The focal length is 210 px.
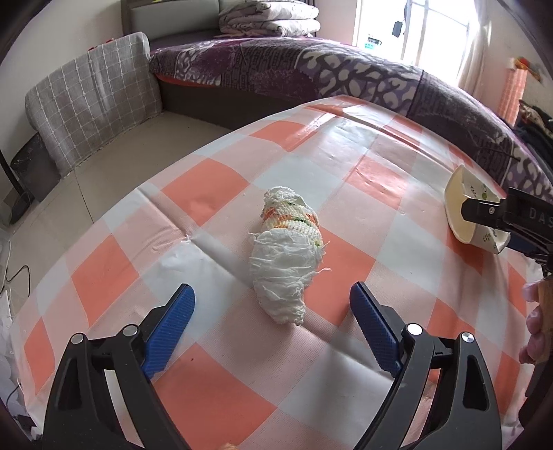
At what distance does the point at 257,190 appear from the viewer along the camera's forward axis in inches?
6.50

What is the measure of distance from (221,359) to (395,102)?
49.2 centimetres

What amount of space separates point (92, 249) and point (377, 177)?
0.26 metres

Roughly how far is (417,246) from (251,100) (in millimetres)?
608

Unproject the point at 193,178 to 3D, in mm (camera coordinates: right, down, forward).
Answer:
(-68, -44, 171)

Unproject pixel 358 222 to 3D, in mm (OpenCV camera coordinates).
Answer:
(64, -5, 150)

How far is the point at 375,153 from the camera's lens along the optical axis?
0.670ft

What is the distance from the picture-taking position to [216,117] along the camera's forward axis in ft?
2.41

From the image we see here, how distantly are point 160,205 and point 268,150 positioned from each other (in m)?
0.11

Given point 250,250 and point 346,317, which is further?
point 250,250

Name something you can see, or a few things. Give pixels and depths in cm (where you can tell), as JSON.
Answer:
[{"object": "purple patterned blanket", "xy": [311, 65], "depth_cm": 38.9}, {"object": "crumpled white tissue wad", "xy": [284, 256], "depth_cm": 10.5}, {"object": "grey checked cushion", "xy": [93, 97]}, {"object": "checked tablecloth", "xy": [214, 193], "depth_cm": 16.1}]

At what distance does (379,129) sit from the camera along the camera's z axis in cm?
23.3

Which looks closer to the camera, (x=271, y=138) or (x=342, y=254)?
(x=342, y=254)

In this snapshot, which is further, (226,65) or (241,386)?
(226,65)

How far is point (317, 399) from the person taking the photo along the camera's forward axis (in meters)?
0.08

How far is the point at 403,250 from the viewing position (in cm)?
13.6

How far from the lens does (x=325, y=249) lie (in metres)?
0.14

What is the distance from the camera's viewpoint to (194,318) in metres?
0.11
